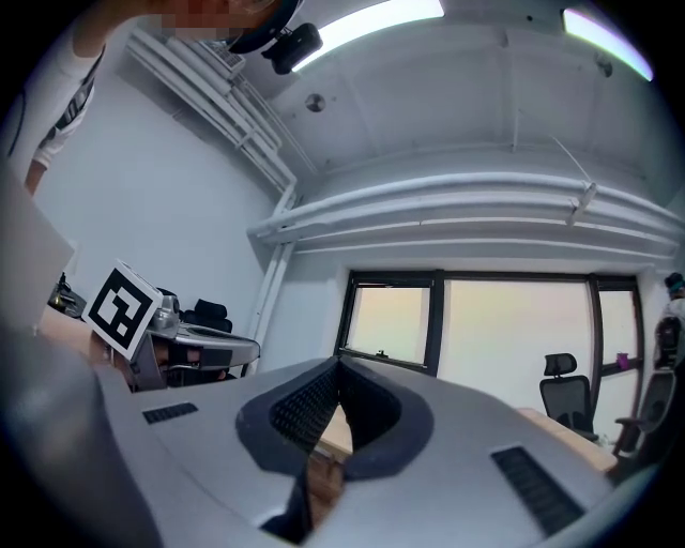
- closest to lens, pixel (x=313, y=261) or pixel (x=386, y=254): Pixel (x=386, y=254)
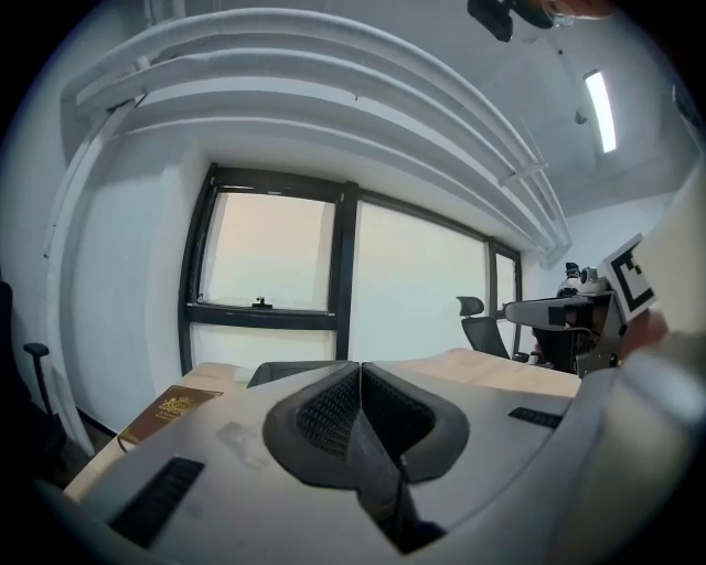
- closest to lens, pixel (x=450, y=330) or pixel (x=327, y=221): Pixel (x=327, y=221)
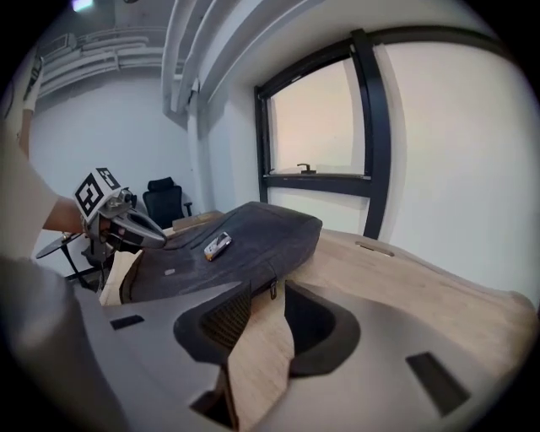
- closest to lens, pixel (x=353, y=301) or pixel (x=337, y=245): Pixel (x=353, y=301)
